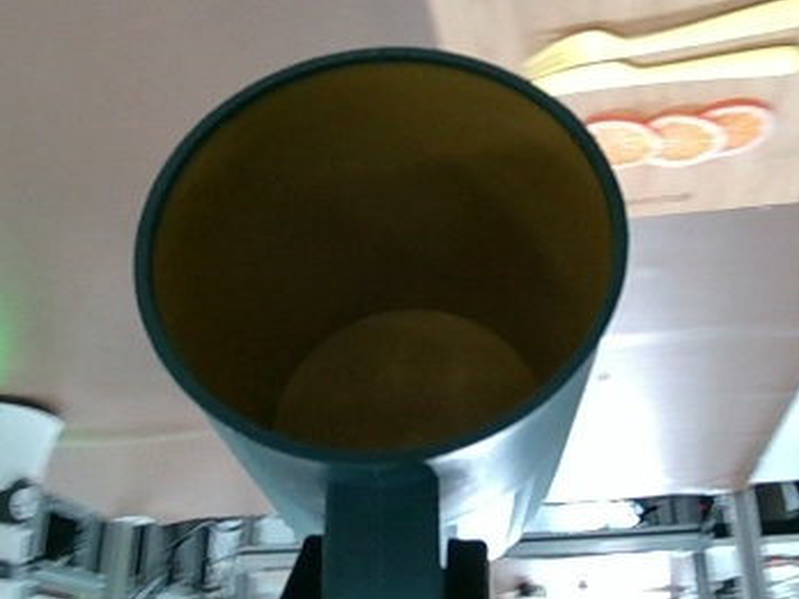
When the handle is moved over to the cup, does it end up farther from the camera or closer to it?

Farther.

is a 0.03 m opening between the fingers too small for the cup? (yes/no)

Yes.

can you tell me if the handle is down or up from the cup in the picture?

Down.

